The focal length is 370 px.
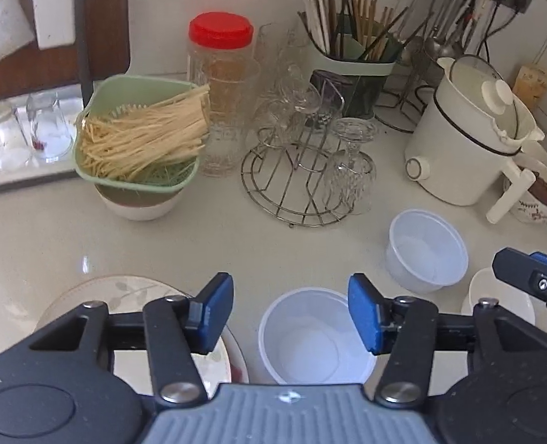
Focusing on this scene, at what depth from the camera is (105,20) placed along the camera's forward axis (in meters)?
0.387

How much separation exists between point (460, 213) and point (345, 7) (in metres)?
0.382

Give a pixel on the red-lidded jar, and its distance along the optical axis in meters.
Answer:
[221, 50], 0.458 meters

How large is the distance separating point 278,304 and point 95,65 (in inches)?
14.62

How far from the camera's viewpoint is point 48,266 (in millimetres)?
374

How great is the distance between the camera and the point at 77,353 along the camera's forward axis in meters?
0.071

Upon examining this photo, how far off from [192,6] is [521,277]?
20.81 inches

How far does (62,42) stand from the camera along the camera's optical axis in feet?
1.034

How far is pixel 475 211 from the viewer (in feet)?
1.910

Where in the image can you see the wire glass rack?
(297, 180)

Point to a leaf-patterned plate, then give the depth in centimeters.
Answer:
(127,292), 34.0 centimeters

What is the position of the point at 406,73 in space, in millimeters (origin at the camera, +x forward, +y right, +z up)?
(714, 279, 312)

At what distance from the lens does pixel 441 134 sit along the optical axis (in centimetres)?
51.4

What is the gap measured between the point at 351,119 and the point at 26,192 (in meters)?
0.437

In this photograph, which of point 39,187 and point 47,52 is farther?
point 39,187

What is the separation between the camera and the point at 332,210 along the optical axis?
505 mm

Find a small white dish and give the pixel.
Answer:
(498,298)

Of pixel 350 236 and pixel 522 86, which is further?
pixel 522 86

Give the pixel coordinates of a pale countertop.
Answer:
(17, 250)

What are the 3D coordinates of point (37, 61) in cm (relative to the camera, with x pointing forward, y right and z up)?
(37.3, -30.3, 19.5)

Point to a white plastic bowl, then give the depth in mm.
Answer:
(317, 338), 396 mm

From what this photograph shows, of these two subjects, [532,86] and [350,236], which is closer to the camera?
[350,236]

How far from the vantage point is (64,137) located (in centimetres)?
45.9
